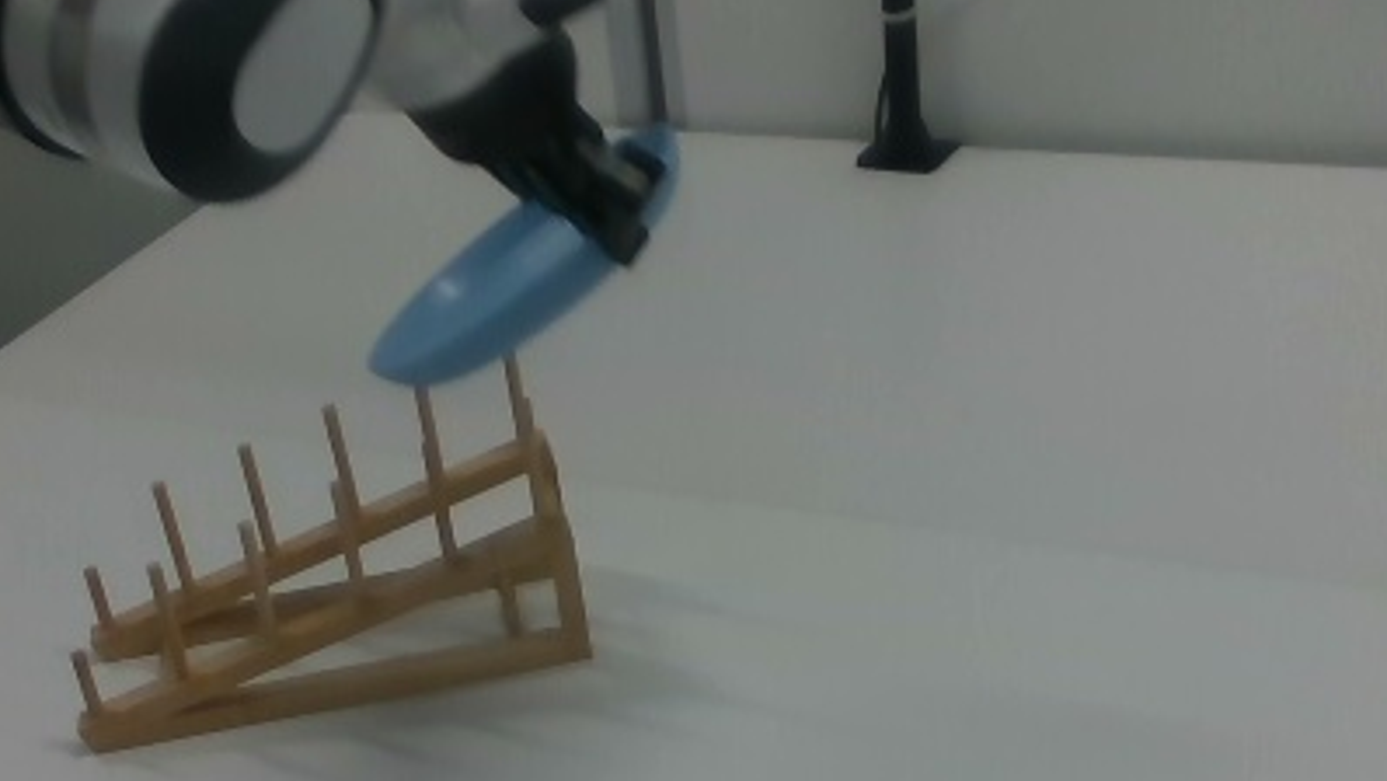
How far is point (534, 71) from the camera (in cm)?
86.6
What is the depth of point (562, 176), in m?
0.930
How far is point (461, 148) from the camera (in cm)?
88.8
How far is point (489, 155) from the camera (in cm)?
89.0
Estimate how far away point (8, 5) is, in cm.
75.4
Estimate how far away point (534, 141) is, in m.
0.889
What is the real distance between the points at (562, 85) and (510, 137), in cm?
3.1
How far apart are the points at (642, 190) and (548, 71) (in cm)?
6.8
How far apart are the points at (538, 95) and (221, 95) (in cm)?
18.6
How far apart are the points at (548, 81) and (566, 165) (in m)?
0.047
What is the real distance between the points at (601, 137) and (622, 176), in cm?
1.9
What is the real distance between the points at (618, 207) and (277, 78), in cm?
21.7
